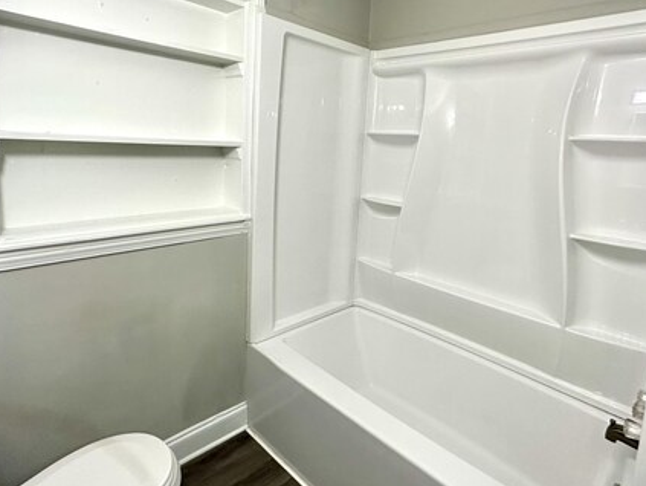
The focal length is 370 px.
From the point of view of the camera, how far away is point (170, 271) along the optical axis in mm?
1538

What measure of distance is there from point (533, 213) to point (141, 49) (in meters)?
1.78

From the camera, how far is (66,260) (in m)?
1.25

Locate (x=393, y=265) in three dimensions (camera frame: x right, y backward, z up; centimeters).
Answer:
(40, -213, -10)

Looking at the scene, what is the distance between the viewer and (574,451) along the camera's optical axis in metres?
1.54

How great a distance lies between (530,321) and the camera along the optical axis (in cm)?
167

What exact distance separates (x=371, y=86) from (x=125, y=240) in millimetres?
1525

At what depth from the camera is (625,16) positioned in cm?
123

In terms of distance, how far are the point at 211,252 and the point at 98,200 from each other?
19.2 inches

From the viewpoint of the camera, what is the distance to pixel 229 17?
1523 millimetres

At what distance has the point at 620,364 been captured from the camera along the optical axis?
1478 mm

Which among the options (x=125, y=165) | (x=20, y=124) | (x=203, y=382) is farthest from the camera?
(x=203, y=382)

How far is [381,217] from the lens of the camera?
2190 millimetres

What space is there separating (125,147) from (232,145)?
0.42 m

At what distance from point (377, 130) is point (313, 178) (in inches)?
19.4

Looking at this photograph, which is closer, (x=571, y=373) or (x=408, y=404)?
(x=571, y=373)

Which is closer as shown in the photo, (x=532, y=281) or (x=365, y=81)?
(x=532, y=281)

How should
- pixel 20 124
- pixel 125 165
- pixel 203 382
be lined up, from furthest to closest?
pixel 203 382, pixel 125 165, pixel 20 124

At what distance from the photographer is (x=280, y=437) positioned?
70.1 inches

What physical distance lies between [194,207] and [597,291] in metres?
1.75

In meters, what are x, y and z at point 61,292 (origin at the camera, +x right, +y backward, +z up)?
(-0.88, -1.28, -0.15)

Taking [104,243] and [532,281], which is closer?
[104,243]

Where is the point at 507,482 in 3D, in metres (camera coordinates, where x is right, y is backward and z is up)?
(0.77, -1.68, -0.97)
